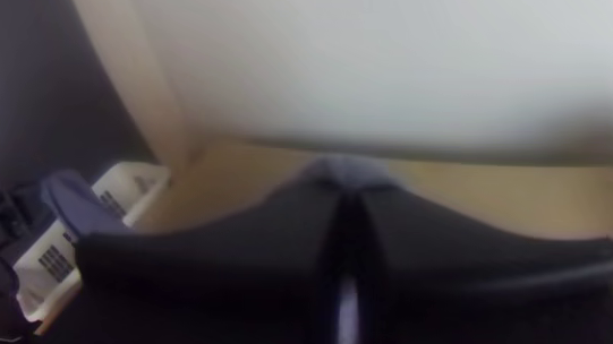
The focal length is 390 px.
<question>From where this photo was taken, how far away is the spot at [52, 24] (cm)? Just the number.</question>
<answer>137.0</answer>
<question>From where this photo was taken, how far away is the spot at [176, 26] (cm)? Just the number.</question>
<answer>101.5</answer>
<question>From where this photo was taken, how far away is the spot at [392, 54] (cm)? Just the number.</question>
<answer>69.7</answer>
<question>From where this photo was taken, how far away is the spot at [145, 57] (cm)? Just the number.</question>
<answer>124.2</answer>
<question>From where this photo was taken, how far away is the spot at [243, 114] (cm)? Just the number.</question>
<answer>110.8</answer>
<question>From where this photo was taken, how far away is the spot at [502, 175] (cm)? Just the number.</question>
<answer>57.0</answer>
